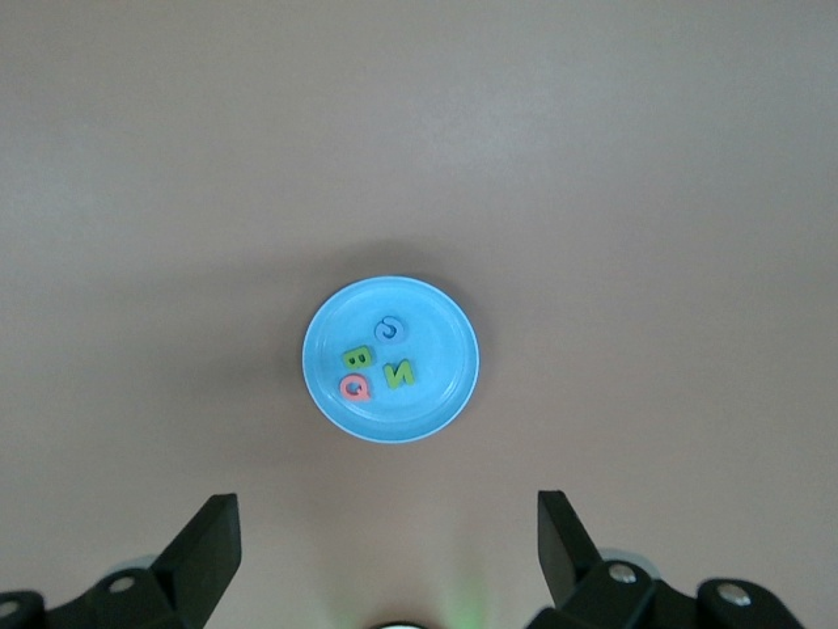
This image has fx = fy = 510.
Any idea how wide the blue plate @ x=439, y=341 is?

My estimate is 198 millimeters.

